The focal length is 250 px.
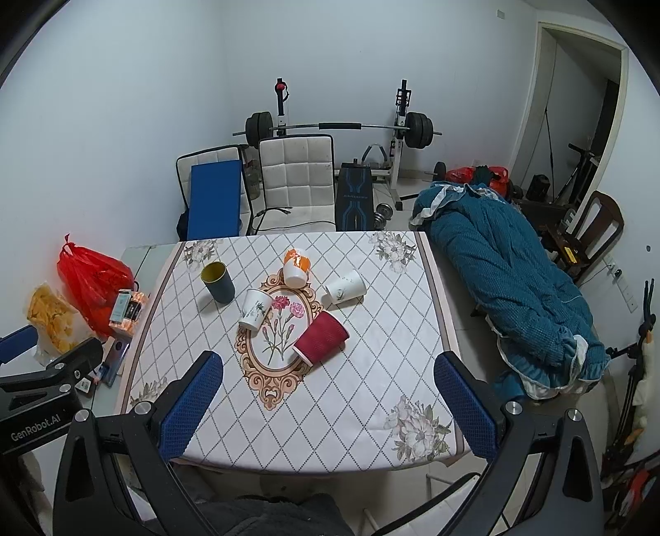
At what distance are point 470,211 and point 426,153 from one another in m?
1.096

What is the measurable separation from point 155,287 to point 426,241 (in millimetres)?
918

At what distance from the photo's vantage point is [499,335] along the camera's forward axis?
41.12 inches

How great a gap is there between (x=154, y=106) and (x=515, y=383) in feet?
7.208

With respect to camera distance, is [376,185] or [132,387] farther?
[376,185]

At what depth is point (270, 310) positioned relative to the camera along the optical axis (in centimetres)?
65.0

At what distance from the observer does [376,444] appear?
1.435 ft

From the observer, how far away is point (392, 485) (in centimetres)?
86.8

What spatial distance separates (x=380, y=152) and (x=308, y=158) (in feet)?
4.131

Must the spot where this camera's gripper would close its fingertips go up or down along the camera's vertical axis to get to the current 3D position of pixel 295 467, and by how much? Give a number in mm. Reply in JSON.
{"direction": "down", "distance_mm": 341}

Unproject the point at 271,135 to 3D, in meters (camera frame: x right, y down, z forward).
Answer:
(-0.463, -1.185, 1.805)

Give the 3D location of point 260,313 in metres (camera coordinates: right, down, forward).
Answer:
(-0.160, 0.080, 0.593)

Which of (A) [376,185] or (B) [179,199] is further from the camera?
(A) [376,185]

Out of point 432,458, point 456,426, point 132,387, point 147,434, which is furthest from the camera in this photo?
point 132,387

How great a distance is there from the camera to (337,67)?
5.100ft

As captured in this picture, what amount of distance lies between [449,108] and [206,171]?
216.4cm

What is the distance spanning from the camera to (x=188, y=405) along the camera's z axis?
0.078 metres

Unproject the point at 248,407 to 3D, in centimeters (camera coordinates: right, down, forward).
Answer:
(-17.3, 27.9, 49.1)

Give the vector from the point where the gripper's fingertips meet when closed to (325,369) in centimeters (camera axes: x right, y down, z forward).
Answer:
(-0.6, 16.5, 42.2)

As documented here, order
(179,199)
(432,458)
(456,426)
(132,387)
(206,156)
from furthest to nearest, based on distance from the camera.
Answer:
1. (179,199)
2. (206,156)
3. (132,387)
4. (456,426)
5. (432,458)

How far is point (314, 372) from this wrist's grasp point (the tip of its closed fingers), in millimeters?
451

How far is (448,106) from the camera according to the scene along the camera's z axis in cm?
177.2

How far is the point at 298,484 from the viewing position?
33.76 inches

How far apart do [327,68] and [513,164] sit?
2277 millimetres

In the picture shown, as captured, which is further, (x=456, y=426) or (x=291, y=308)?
(x=291, y=308)

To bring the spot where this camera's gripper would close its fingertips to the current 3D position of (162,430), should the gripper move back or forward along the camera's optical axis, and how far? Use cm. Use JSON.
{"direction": "back", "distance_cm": 7.0}

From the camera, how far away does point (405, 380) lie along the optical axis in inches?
20.70
